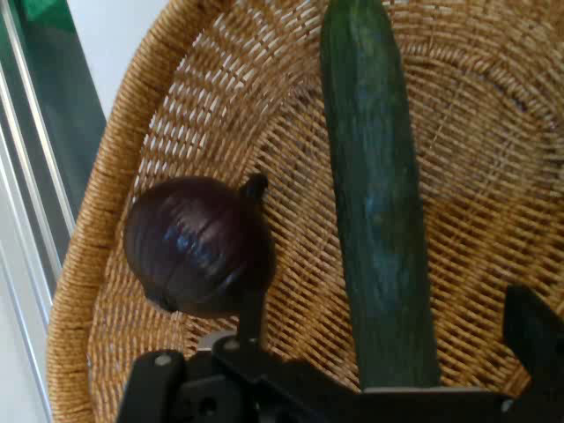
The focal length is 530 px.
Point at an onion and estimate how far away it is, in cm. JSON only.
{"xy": [198, 244], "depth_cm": 24.9}
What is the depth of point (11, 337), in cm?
47.0
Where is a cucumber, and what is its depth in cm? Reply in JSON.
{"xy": [365, 92], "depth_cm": 23.4}
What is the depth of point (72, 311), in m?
0.297
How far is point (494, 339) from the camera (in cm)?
25.9
